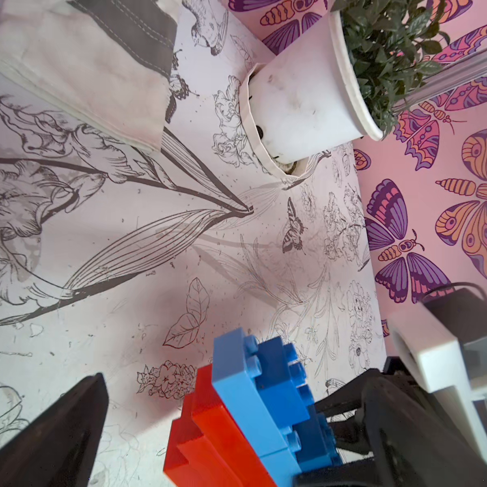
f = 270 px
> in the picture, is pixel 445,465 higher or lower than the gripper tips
lower
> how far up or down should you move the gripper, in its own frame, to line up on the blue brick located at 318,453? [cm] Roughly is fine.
down by 10 cm
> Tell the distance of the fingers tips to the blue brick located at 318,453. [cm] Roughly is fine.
12 cm
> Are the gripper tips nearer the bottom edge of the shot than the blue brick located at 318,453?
no
